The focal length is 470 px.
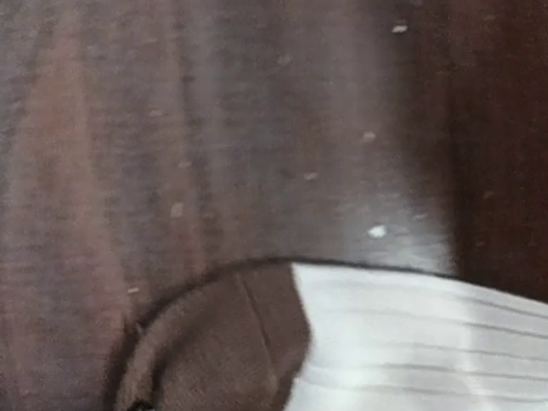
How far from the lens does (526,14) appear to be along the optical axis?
11.2 cm

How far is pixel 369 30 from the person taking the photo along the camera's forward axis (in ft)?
0.35

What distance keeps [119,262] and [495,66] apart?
10.4 cm

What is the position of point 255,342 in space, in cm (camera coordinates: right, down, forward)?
(-0.5, 3.1, 10.6)

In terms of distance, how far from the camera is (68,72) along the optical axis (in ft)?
0.31

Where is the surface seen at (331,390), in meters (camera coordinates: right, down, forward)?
(0.013, 0.045, 0.109)

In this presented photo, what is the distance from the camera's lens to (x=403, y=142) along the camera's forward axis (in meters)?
0.11

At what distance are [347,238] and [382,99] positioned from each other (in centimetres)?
3.4

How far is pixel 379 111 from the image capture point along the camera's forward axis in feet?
0.35

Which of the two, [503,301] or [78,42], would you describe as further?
[503,301]

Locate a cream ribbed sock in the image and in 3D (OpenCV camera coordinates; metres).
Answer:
(457, 379), at (0.047, 0.047, 0.113)

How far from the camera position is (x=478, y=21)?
0.360 ft

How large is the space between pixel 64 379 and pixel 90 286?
0.02 metres

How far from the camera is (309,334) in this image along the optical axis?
10.8 centimetres

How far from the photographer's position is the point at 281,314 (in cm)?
10.6

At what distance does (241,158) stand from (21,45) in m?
0.06
